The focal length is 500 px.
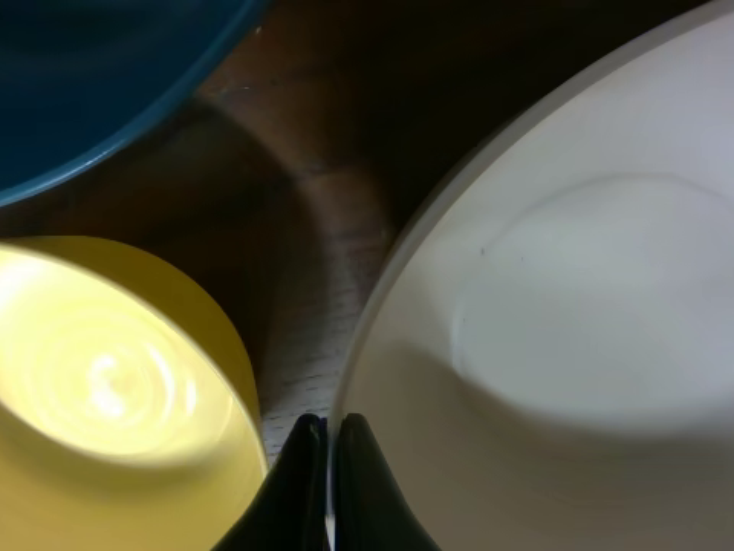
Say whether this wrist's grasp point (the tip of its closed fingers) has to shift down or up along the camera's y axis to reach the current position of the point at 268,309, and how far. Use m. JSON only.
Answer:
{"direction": "up", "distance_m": 0.024}

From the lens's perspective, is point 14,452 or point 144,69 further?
point 14,452

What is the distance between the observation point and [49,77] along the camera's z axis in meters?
0.12

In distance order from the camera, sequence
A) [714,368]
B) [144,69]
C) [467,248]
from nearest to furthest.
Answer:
[144,69] → [467,248] → [714,368]

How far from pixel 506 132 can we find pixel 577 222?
3.2cm

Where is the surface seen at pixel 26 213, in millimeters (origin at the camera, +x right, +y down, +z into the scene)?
(-99, -18, 135)

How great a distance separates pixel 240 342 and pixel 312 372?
0.98 inches

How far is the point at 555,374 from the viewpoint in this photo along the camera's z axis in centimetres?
15.6

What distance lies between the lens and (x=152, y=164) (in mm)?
133

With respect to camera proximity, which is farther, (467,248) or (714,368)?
(714,368)

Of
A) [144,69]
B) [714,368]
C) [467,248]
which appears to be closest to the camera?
[144,69]

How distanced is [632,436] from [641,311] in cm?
4.2

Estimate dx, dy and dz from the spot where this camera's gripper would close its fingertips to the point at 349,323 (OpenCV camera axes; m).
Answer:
(0.003, -0.020, 0.058)

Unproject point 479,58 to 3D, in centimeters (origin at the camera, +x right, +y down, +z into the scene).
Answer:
(2.8, -5.5, 12.9)

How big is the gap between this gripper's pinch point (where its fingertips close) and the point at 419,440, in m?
0.05

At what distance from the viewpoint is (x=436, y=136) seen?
0.442 feet

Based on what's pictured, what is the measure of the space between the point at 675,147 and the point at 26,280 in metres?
0.18

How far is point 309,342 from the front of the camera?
0.15 meters

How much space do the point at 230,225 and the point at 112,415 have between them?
0.257ft

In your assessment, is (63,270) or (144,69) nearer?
(144,69)

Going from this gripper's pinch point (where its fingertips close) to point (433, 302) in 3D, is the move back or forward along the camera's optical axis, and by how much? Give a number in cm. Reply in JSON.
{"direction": "forward", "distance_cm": 4.6}

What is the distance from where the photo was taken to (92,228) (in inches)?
5.41

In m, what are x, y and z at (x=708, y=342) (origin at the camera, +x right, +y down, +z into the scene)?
(0.101, 0.020, 0.155)

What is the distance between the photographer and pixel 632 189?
0.443 feet

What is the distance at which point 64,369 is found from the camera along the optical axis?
5.98 inches

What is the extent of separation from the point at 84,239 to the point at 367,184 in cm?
8.3

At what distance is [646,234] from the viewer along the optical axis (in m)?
0.14
